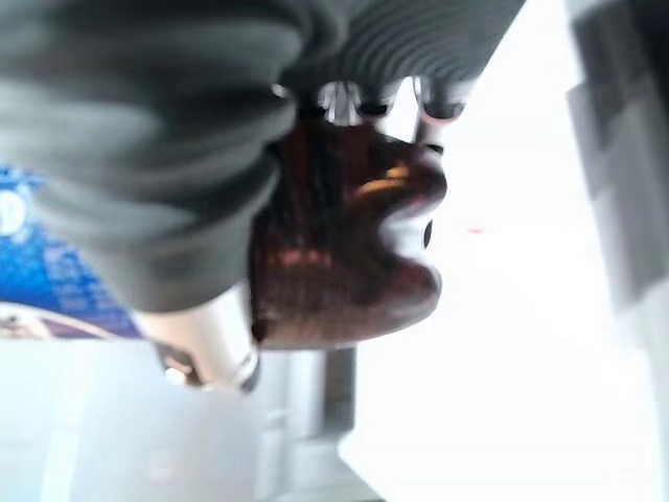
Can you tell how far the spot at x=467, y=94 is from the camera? Approximately 4.1 inches.
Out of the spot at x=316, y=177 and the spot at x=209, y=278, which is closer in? The spot at x=209, y=278 is closest.
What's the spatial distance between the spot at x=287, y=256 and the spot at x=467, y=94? My estimate is 3.0 inches.
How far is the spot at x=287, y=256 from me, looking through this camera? About 3.5 inches from the camera.
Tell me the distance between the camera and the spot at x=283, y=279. Around 3.6 inches.
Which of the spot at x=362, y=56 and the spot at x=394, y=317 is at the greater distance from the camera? Farther: the spot at x=394, y=317
